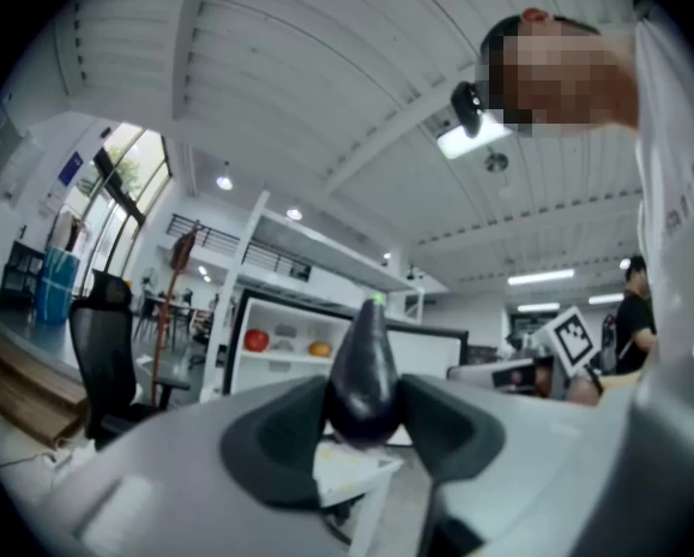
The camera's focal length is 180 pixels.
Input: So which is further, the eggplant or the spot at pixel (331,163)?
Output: The spot at pixel (331,163) is the farther one.
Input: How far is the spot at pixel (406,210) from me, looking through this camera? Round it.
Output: 2.3 m or so.
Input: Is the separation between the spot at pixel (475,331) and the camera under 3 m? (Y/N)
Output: N.
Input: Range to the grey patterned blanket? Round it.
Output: The camera can't see the grey patterned blanket from here.
